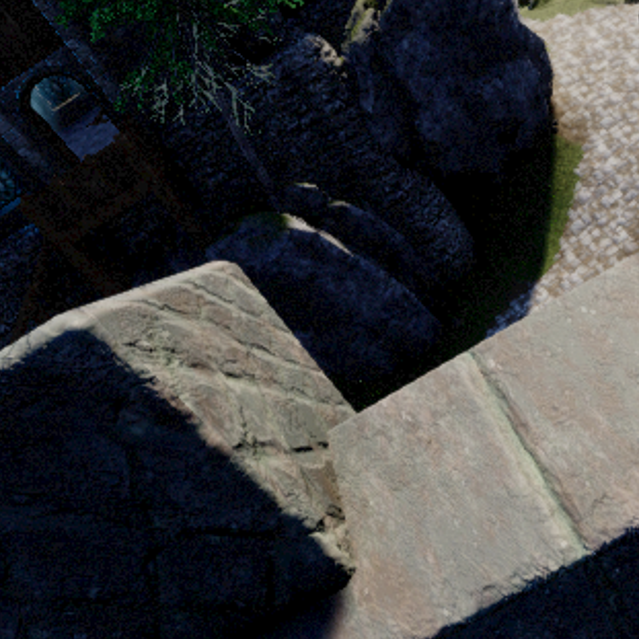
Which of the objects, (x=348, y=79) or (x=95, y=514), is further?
(x=348, y=79)

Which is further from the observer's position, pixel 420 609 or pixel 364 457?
pixel 364 457

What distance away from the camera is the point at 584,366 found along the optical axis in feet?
6.08

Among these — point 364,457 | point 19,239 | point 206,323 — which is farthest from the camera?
point 19,239

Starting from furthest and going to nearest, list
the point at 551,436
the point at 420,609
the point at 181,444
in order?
the point at 551,436
the point at 420,609
the point at 181,444

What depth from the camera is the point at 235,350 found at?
1941 millimetres

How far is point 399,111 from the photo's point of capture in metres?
20.3

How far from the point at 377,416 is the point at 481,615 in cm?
87

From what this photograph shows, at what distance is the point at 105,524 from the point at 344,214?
62.9ft

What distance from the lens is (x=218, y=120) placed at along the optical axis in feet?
70.6

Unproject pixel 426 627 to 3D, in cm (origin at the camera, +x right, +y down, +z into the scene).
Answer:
(26, 76, 149)

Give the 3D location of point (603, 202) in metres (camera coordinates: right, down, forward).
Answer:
(8.75, -3.56, 20.02)

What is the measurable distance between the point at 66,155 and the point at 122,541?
22.1 metres

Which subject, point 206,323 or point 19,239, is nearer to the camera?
point 206,323

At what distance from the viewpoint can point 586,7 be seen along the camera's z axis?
2678cm

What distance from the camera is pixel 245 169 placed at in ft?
72.7

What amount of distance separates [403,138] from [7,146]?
11.2m

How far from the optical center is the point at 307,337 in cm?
2042

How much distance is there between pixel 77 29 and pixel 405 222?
10.0 metres

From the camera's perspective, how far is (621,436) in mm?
1594

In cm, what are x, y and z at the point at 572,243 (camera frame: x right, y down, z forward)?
(783, -231, 2001)

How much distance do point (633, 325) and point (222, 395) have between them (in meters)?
1.20

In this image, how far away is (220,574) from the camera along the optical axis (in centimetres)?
163
